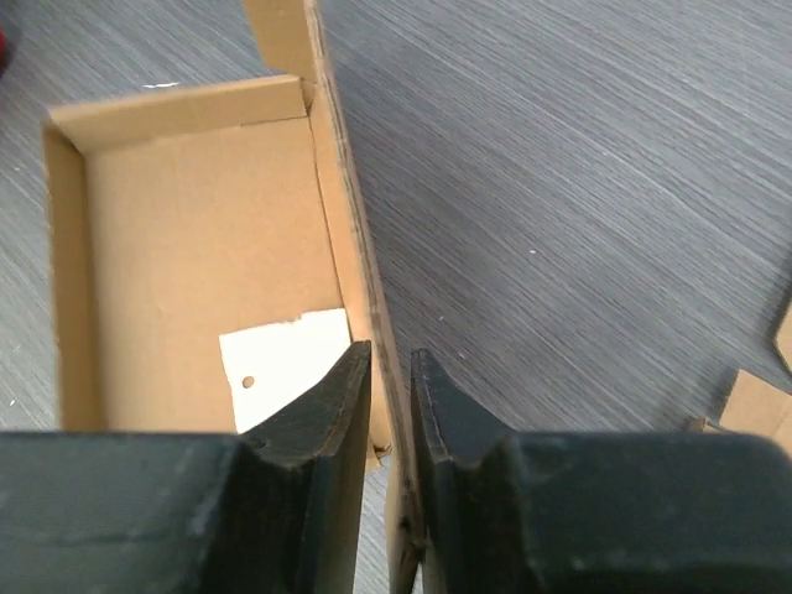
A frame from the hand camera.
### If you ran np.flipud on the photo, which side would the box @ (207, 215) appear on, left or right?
left

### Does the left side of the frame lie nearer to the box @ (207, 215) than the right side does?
yes

